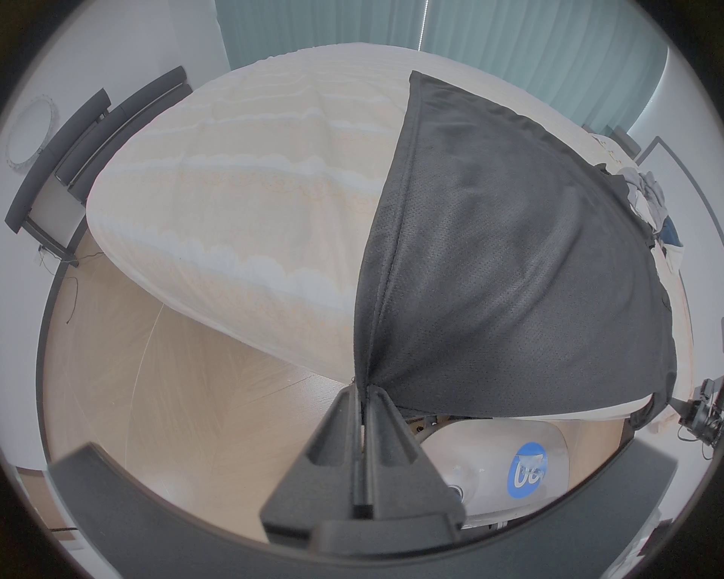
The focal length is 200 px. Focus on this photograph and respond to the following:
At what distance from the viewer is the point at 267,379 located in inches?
17.59

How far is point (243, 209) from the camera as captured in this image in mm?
103

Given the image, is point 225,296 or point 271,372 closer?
point 225,296

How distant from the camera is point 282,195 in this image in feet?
0.350

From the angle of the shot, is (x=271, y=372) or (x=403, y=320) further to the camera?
(x=271, y=372)

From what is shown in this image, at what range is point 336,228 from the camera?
0.102 m

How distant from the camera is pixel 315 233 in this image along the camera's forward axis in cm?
10.0

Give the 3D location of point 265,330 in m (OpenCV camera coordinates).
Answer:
(-0.057, 0.024, 0.109)

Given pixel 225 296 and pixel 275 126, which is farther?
pixel 275 126

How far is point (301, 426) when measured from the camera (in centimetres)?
41.4

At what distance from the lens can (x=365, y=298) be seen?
9.2cm

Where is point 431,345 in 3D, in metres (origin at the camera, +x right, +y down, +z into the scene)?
(0.036, 0.028, 0.095)

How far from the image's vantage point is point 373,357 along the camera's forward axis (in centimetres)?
9.4

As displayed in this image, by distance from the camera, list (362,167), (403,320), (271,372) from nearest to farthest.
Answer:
(403,320), (362,167), (271,372)

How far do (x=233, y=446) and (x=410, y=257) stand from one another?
0.637 meters

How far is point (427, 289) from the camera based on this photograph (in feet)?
0.310

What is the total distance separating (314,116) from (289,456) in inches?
25.36

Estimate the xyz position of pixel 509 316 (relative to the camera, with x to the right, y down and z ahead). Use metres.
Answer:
(0.089, 0.016, 0.100)

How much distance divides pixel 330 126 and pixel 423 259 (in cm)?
14.5

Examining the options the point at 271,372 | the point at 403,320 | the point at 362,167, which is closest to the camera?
the point at 403,320

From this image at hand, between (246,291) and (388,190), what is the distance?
0.324 feet

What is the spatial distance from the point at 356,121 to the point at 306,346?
0.635 feet

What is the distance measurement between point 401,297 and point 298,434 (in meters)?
0.504
